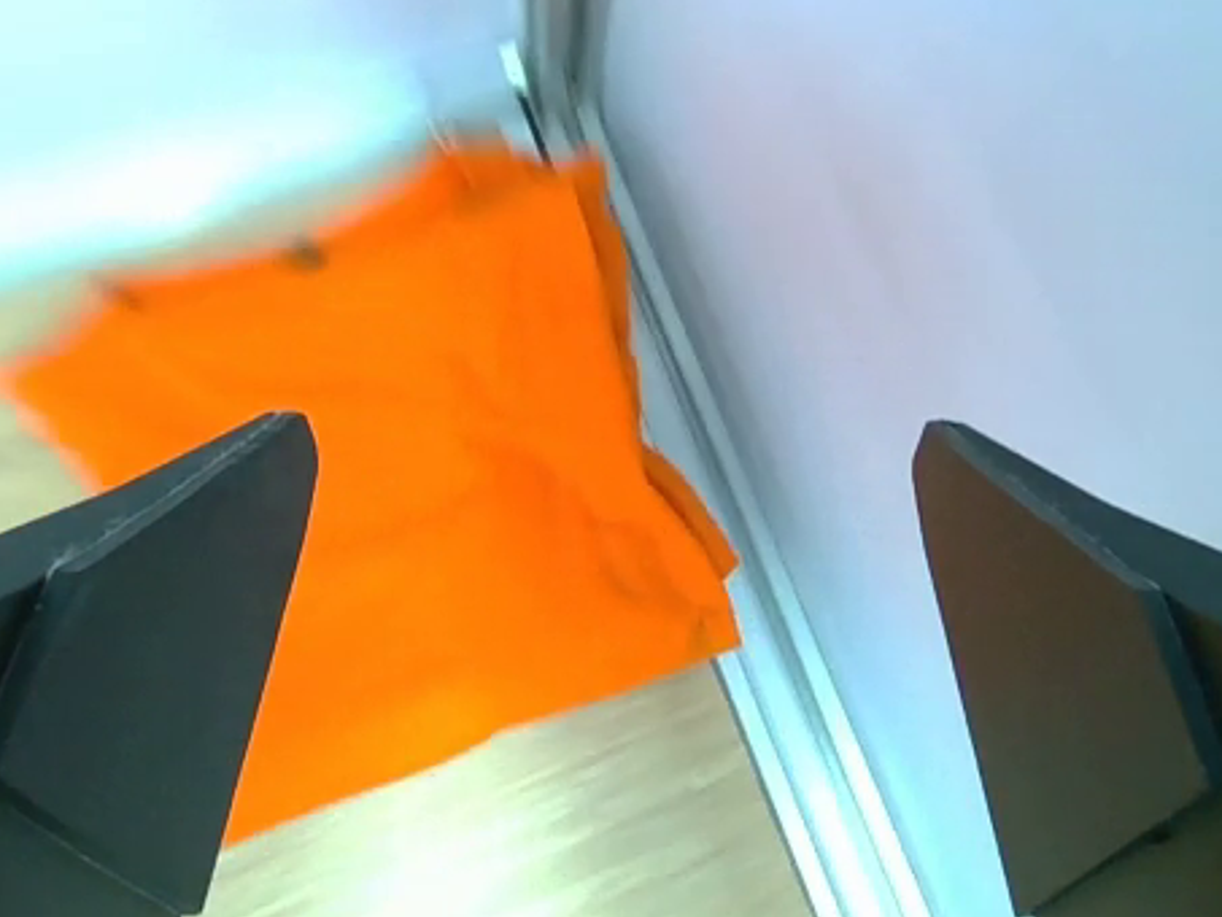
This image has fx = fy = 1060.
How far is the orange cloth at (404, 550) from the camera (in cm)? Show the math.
Real size ~ 20.5 cm
Edge pixels: (293, 260), (478, 741)
Apparent size = sqrt((478 - 293)**2 + (741 - 260)**2) = 515 px
Depth = focal length * real size / apparent size = 1060 * 20.5 / 515 = 42.2 cm
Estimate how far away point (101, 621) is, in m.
0.091
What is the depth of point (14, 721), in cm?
7.8
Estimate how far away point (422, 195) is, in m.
0.461
